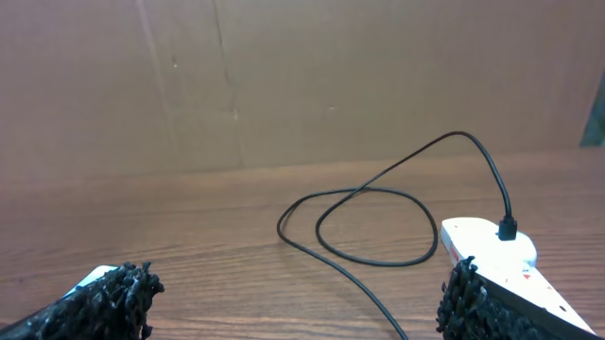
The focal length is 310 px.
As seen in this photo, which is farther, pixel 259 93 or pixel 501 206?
pixel 259 93

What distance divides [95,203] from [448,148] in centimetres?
68.4

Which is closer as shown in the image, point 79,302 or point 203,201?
point 79,302

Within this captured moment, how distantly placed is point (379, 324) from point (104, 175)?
2.196 feet

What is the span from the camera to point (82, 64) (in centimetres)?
58.9

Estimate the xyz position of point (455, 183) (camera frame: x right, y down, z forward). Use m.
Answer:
(0.249, 0.024, 0.490)

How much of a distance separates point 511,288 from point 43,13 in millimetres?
816

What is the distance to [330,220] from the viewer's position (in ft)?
1.436

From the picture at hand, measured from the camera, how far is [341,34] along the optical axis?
0.525m

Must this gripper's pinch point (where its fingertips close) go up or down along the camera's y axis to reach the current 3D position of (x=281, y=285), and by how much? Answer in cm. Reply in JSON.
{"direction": "down", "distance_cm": 9.5}

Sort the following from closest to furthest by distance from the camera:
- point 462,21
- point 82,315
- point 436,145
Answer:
point 82,315 < point 462,21 < point 436,145

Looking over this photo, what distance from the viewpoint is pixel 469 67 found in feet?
1.731

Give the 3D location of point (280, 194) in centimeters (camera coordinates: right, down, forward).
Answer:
(-3.3, 4.3, 52.2)

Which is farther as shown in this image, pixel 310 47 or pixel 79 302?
pixel 310 47

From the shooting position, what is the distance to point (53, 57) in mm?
588

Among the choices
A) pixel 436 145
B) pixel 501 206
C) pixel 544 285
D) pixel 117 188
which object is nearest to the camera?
pixel 544 285

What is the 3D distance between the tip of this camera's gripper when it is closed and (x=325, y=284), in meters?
0.255

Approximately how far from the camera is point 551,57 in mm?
511

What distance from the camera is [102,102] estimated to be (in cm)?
61.7

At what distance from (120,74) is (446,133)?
25.03 inches

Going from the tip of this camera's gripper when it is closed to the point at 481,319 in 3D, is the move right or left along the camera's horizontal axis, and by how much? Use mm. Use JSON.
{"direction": "right", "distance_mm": 47}

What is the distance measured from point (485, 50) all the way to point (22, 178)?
101.1 cm

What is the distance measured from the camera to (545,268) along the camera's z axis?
31.6 cm

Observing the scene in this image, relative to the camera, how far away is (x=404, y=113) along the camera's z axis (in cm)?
56.9

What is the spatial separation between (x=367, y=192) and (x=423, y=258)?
167 millimetres

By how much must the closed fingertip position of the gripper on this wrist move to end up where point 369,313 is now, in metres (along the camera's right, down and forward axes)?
(0.067, 0.104, 0.198)

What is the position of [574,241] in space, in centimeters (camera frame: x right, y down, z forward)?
(31.1, 8.2, 34.4)
